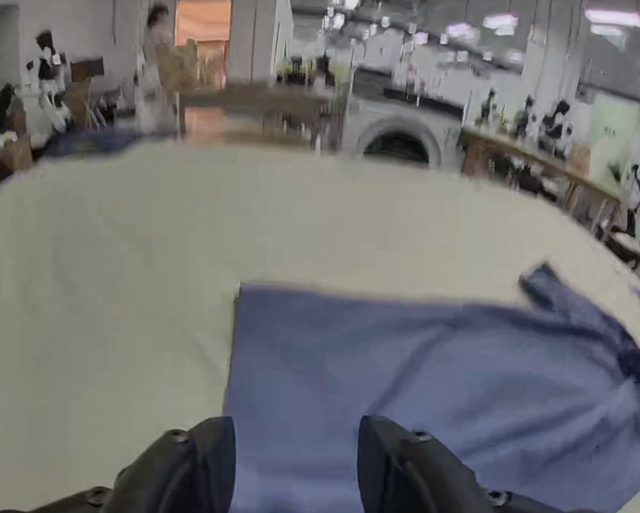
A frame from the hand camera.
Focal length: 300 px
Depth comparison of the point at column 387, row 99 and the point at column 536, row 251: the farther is the point at column 387, row 99.
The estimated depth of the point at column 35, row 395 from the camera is 0.16 meters.
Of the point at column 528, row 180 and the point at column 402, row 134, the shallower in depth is the point at column 402, row 134.
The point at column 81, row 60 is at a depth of 3.15 meters.
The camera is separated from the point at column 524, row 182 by 3.64 meters.
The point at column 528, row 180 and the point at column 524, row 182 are 0.07 meters apart.
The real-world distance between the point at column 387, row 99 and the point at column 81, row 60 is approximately 5.00 meters.
